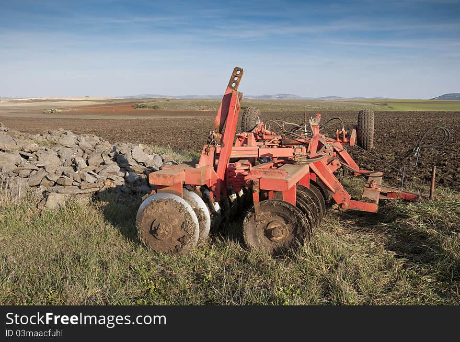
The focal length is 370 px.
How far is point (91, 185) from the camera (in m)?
6.814
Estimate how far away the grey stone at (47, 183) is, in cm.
690.6
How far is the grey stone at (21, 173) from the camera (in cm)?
717.6
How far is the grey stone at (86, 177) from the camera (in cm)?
708.6
